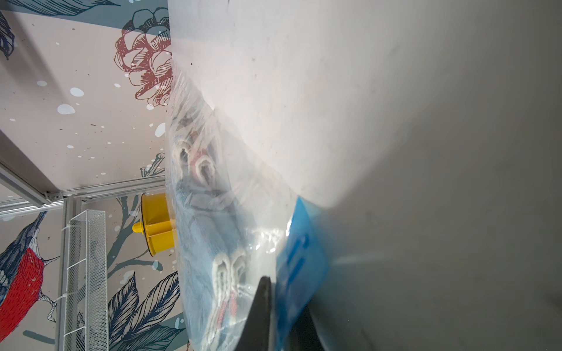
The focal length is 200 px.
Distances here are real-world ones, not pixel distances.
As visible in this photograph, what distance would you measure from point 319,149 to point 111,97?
0.626 metres

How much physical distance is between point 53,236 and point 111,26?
0.665m

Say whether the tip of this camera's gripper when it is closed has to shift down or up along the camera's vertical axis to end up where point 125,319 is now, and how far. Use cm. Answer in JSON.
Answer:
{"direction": "down", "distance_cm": 37.6}

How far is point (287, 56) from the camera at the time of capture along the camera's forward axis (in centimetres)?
7.1

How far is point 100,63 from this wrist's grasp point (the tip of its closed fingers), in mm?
573

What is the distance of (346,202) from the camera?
0.060 m

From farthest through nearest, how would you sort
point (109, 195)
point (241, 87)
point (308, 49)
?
point (109, 195) > point (241, 87) > point (308, 49)

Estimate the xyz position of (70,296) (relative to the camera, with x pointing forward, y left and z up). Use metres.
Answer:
(0.549, 0.584, -0.321)

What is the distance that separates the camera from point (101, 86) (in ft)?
1.512

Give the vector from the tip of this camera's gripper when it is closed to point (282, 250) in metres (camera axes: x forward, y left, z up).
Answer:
(0.000, -0.001, 0.016)

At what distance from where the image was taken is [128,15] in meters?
0.374

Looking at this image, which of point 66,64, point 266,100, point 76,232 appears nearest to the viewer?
point 266,100

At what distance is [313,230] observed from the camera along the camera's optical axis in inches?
3.01

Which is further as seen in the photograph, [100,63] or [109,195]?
[109,195]

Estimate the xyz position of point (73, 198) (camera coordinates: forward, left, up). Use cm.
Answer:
(66.8, 69.9, -7.9)

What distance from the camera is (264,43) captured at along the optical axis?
0.083m

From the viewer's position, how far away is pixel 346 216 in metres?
0.061

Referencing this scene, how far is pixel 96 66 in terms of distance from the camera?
424 millimetres

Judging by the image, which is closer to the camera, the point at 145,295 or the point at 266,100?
the point at 266,100

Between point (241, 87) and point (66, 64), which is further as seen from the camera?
point (66, 64)

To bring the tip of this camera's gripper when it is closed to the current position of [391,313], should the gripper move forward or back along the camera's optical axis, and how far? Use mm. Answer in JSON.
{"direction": "back", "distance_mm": 42}

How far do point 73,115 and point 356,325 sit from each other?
27.99 inches

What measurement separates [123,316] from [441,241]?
0.874 meters

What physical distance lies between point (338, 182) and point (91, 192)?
3.104 ft

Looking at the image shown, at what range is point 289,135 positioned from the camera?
78 mm

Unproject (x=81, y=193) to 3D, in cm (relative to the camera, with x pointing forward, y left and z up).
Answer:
(69.1, 69.6, -6.5)

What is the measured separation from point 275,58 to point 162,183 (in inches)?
34.95
